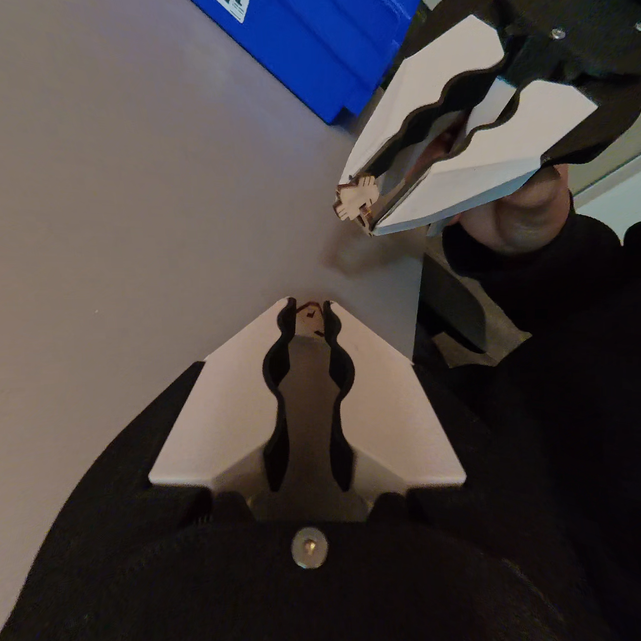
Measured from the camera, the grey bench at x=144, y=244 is 167 millimetres away.
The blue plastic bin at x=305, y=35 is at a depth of 285 millimetres.
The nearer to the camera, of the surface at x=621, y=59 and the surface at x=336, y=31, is the surface at x=621, y=59.
